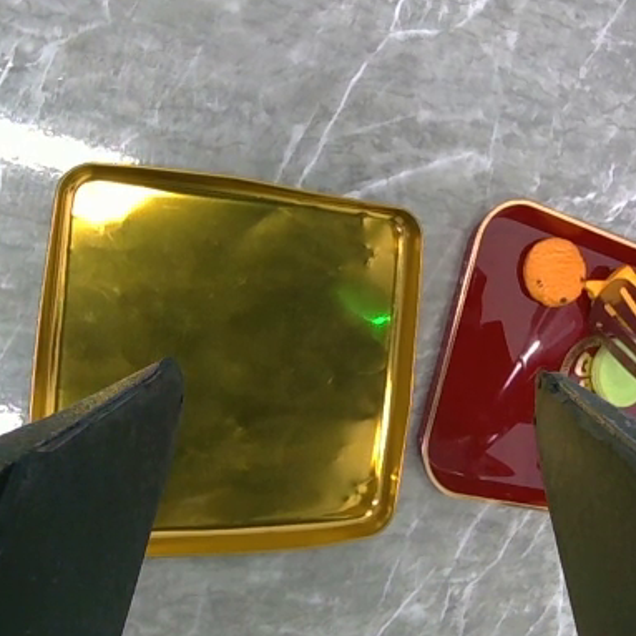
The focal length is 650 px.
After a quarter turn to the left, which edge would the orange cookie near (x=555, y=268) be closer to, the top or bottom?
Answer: top
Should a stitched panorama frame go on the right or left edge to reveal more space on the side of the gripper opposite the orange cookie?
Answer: left
